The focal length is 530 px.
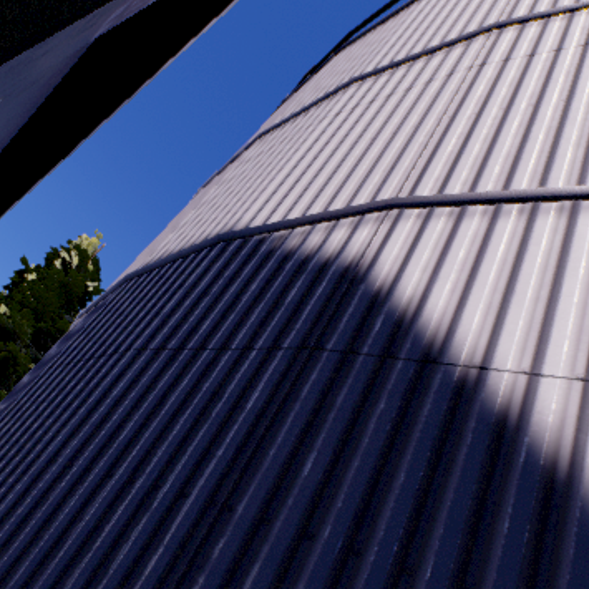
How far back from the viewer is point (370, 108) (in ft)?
18.2

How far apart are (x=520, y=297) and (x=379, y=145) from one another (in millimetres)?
2349

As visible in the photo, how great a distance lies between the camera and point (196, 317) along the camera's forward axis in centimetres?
358

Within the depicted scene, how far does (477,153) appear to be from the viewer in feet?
12.9

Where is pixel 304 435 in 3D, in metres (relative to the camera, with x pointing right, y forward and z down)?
(0.03, 2.33, 0.63)

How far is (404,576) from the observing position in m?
1.76

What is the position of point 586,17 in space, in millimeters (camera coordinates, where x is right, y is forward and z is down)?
(2384, 5271, -2287)

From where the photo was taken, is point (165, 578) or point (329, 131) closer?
point (165, 578)

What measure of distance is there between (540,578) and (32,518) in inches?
90.6

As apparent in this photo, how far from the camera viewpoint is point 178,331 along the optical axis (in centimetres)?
353

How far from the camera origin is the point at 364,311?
9.56 ft

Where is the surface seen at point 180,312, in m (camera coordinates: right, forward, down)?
(-0.84, 3.74, 0.14)

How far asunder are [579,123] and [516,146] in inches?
15.1

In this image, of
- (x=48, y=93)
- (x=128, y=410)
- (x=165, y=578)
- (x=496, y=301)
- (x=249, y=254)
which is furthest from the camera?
(x=48, y=93)

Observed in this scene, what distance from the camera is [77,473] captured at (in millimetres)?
2682

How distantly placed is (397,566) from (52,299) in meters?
16.9

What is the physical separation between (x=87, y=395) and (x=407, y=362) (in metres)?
2.10

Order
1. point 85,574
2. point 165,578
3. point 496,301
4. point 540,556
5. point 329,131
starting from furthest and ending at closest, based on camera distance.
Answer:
1. point 329,131
2. point 496,301
3. point 85,574
4. point 165,578
5. point 540,556

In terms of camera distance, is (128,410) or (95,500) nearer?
(95,500)

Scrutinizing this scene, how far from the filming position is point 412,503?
1.97m

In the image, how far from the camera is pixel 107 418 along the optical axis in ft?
9.86

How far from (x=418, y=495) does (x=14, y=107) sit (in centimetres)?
914

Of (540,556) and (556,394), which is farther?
(556,394)
